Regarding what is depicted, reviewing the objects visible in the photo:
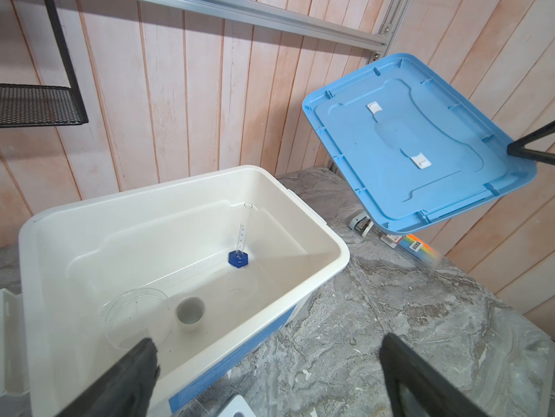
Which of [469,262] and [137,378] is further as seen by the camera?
[469,262]

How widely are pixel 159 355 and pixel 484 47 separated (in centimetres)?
87.5

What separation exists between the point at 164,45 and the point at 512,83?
72.9 cm

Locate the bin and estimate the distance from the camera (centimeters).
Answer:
[165, 213], 35.0 centimeters

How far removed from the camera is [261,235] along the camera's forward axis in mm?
448

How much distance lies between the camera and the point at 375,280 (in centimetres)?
52.8

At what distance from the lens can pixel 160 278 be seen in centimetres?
40.4

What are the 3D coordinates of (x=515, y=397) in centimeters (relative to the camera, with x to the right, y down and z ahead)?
(40.8, 30.2, 40.9)

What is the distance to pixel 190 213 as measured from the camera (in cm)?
38.0

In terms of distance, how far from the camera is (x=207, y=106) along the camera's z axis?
494 mm

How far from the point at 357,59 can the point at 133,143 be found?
646 mm

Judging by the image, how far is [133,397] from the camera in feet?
0.244

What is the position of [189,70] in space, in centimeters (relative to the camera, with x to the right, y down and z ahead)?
(-16.6, -24.0, 43.6)

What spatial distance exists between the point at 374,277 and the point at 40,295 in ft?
1.799

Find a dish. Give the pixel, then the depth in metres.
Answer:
[135, 314], 0.352 metres

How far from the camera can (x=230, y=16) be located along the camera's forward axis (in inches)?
15.55

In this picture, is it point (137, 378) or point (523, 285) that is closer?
point (137, 378)

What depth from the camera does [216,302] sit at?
1.310 feet

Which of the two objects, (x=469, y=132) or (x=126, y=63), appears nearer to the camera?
(x=126, y=63)
